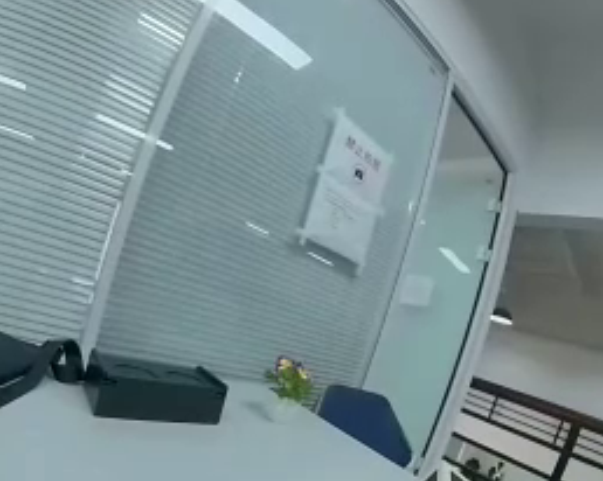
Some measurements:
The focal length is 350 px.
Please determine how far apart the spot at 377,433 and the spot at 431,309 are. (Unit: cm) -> ~86.8 cm.
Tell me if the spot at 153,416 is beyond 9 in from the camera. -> Yes.
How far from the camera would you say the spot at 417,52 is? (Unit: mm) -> ~1517 mm.
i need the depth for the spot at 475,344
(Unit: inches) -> ~78.8 in.
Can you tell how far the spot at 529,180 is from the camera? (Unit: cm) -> ~225.6 cm.
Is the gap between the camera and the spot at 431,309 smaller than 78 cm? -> No.
